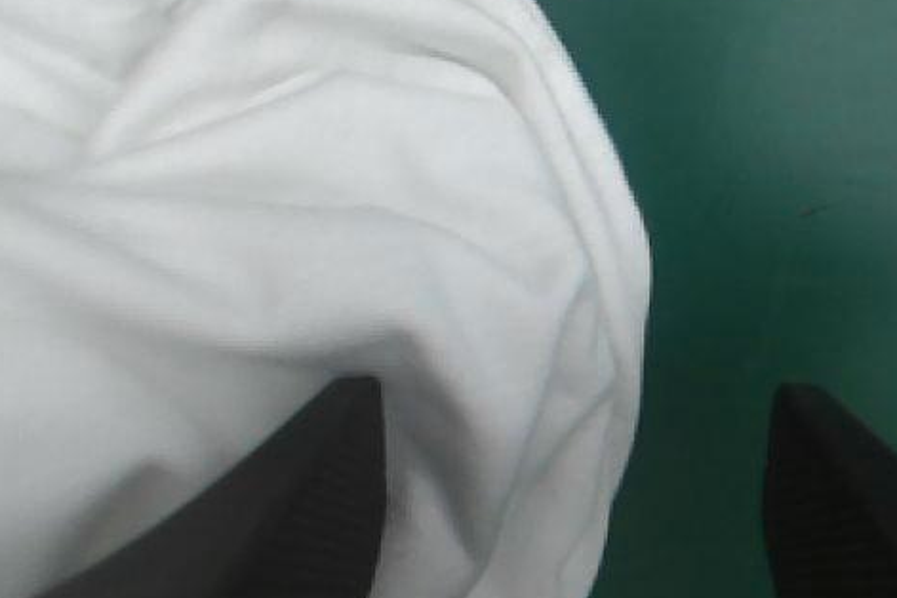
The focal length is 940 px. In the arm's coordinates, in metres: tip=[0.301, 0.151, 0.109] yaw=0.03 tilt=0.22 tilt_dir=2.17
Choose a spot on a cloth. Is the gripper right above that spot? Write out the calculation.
Cloth: pixel (273, 160)
Spot straight below the gripper: (584, 412)
Error right in the image ≈ -0.041 m
Error up in the image ≈ 0.036 m
Image right, in the arm's axes = (cos(yaw), sin(yaw)) = (cos(0.03), sin(0.03)) = (1.000, 0.030)
Image up, in the arm's axes = (-sin(yaw), cos(yaw)) = (-0.030, 1.000)
Move = error right × image right + error up × image up = -0.041 × (1.000, 0.030) + 0.036 × (-0.030, 1.000) = (-0.042, 0.035) m
Target = tip + move = (0.301, 0.151) + (-0.042, 0.035) = (0.259, 0.186) m
Distance to move = √((-0.042)² + 0.035²) = 0.055 m
Lined up (within 0.02 m)? 0.055 ≥ 0.02, so no
